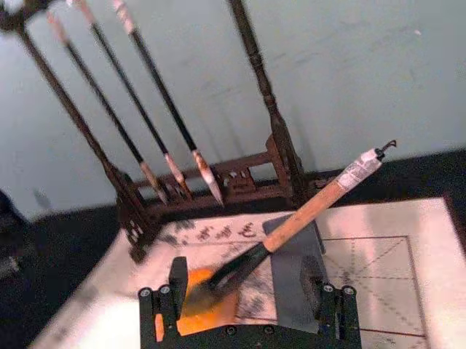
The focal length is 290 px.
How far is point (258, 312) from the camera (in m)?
0.279
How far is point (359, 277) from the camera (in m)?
0.265
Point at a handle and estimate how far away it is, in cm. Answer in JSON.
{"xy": [366, 163], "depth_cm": 19.6}
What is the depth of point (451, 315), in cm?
21.1
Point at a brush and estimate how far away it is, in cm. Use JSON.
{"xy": [227, 279], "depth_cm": 25.6}
